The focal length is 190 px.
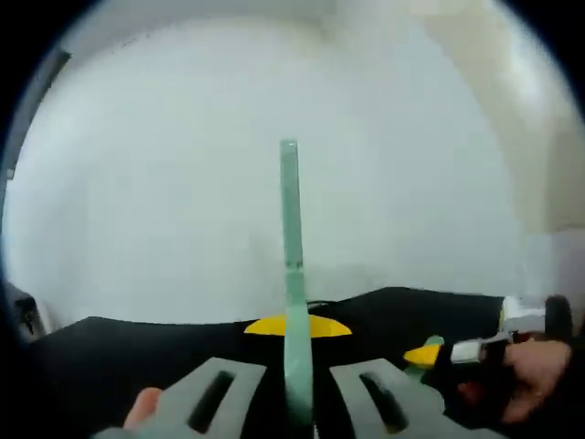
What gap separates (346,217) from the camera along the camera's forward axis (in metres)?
0.68

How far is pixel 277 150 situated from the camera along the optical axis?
62.1cm

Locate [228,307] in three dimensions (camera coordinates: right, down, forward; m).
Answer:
(-0.211, 0.248, 0.516)

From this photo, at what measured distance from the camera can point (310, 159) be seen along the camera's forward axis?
65.8cm

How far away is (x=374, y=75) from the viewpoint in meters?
0.60

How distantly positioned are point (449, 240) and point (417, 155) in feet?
0.97

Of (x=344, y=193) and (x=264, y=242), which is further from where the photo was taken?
(x=344, y=193)

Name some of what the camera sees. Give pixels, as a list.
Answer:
- green handle [291, 274]

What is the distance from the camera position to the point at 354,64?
692mm

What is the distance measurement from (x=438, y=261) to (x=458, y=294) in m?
0.13

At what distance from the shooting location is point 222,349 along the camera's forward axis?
0.33 metres

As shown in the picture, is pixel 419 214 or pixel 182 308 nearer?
pixel 182 308

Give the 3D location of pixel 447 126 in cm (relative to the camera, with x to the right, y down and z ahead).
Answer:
(43.3, -28.7, 38.2)

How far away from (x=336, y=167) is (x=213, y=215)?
46.3 cm

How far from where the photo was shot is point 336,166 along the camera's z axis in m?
0.69

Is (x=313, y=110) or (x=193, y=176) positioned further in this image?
(x=313, y=110)

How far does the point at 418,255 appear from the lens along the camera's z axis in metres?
0.57

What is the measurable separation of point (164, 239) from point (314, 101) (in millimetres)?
771
